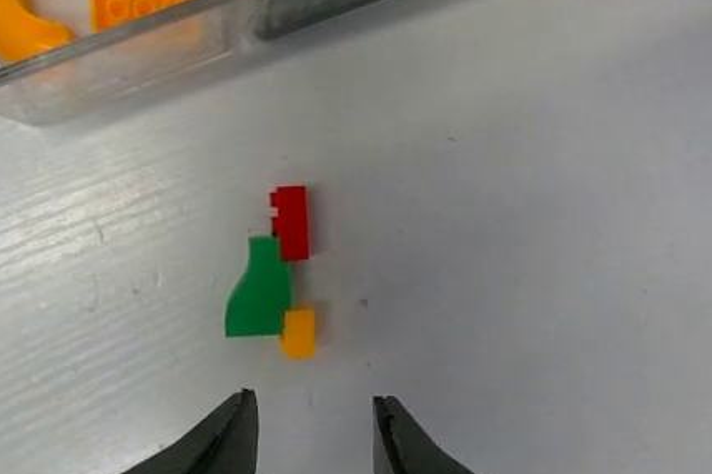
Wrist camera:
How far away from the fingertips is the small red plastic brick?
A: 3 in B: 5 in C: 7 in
A
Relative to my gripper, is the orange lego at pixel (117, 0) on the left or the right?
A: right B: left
B
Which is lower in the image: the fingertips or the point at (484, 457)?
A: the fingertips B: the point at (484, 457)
B
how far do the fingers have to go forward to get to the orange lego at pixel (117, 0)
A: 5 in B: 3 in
A
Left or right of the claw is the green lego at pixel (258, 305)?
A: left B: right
A
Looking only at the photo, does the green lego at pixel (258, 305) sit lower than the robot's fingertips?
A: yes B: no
B
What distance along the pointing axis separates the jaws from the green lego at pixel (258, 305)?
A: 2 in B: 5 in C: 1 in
A
